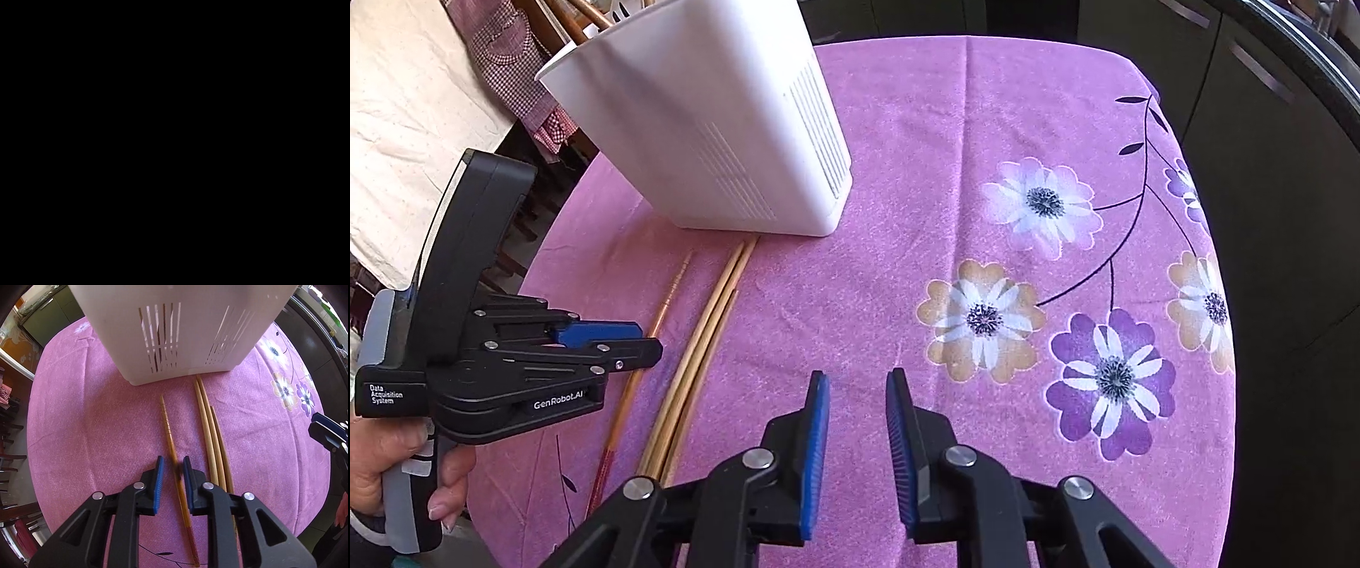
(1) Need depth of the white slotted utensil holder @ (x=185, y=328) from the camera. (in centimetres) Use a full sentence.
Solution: Looking through the camera, the white slotted utensil holder @ (x=185, y=328) is about 7.1 centimeters away.
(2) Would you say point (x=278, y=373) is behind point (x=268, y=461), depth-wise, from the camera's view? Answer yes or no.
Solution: Yes
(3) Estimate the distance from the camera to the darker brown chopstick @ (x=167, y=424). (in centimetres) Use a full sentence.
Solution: In camera coordinates, the darker brown chopstick @ (x=167, y=424) has a depth of 13.2 centimeters.
